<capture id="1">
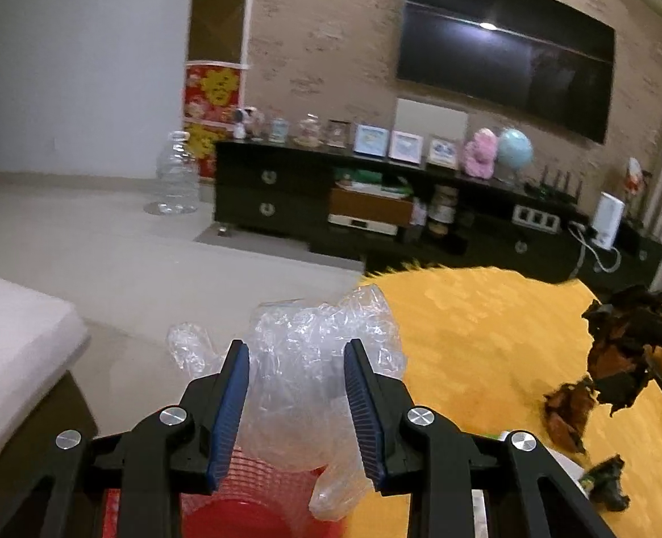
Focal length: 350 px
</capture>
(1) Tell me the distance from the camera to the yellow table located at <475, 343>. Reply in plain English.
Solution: In camera coordinates, the yellow table located at <475, 343> has a depth of 0.47 m.
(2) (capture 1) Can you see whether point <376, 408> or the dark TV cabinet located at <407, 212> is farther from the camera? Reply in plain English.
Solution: Ranking point <376, 408> and the dark TV cabinet located at <407, 212> by depth, the farther comes out as the dark TV cabinet located at <407, 212>.
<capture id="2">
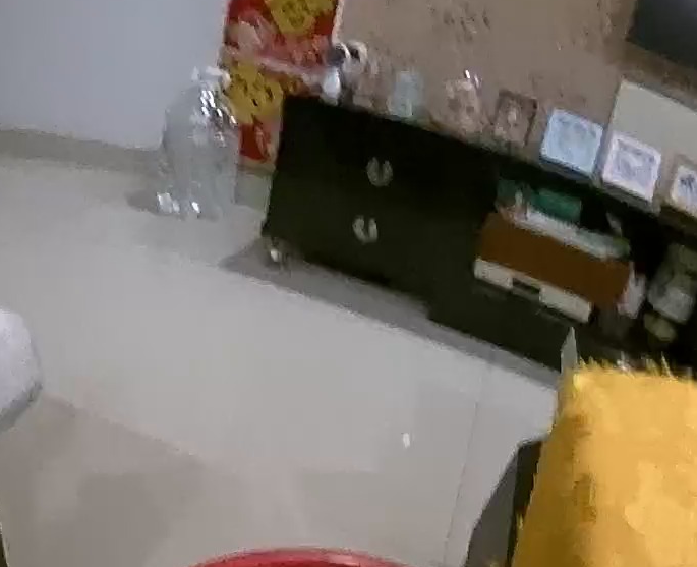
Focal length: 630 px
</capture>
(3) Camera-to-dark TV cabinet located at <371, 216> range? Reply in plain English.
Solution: The dark TV cabinet located at <371, 216> sits 1.40 m from the camera.
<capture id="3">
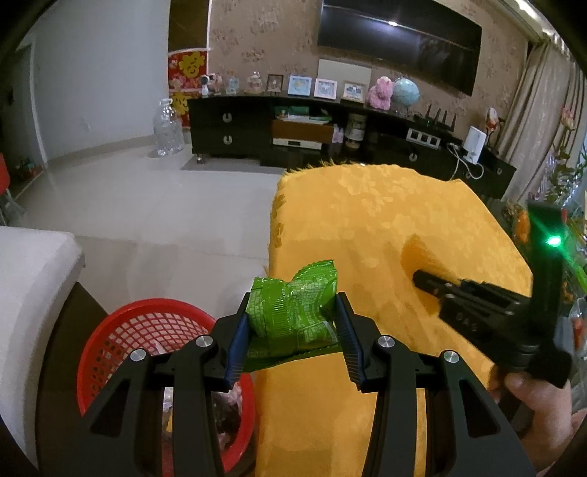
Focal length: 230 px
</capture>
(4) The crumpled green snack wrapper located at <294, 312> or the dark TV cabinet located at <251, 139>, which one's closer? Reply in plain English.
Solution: Of the crumpled green snack wrapper located at <294, 312> and the dark TV cabinet located at <251, 139>, the one nearer the lens is the crumpled green snack wrapper.
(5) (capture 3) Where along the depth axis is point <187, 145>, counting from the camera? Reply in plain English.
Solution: The distance from the camera to point <187, 145> is 1.49 m.
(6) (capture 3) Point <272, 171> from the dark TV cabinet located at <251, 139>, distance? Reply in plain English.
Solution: Taking depth into account, point <272, 171> and the dark TV cabinet located at <251, 139> are 0.23 m apart.
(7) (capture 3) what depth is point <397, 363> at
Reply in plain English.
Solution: Point <397, 363> lies at roughly 0.06 m from the camera.
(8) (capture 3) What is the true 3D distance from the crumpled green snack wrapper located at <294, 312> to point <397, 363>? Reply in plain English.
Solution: distance from the crumpled green snack wrapper located at <294, 312> to point <397, 363> is roughly 0.05 m
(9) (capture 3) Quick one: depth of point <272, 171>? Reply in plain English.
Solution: From where the picture was taken, point <272, 171> is about 1.24 m away.
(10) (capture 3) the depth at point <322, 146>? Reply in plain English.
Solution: The camera sees point <322, 146> at a depth of 1.26 m.
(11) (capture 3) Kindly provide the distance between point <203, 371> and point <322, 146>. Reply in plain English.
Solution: A straight line from point <203, 371> to point <322, 146> would be 1.36 m long.
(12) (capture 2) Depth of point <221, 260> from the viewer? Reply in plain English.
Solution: From where the picture was taken, point <221, 260> is about 1.50 m away.
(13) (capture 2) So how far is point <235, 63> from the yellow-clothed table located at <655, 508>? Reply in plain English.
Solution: The direct distance between point <235, 63> and the yellow-clothed table located at <655, 508> works out to 1.71 m.
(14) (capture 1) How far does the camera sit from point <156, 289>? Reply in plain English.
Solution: The camera sees point <156, 289> at a depth of 1.10 m.
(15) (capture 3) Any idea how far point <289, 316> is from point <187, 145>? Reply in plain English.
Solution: Measured in 3D, the distance from point <289, 316> to point <187, 145> is 1.80 m.
